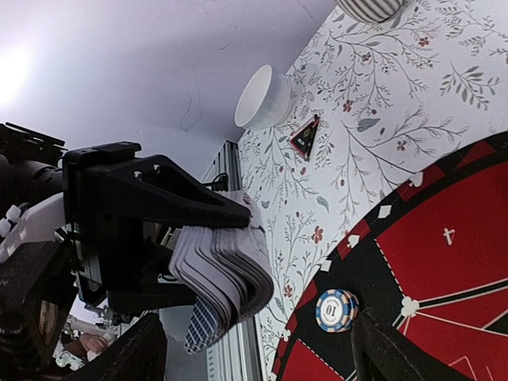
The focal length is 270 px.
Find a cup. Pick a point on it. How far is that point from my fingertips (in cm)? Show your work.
Where the fingertips would meet: at (258, 327), depth ≈ 9.3 cm
Cup: at (263, 106), depth ≈ 39.5 cm
Ahead = object depth - fingertip depth = 39.5 - 9.3 = 30.2 cm
Right of the fingertips ≈ 1.2 cm
Down from the fingertips ≈ -17.6 cm
Distance = sqrt(ahead^2 + right^2 + down^2) = sqrt(30.2^2 + 1.2^2 + (-17.6)^2) = 35.0 cm
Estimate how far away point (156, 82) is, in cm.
55.8
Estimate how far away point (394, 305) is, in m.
0.182
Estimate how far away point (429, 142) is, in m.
0.201
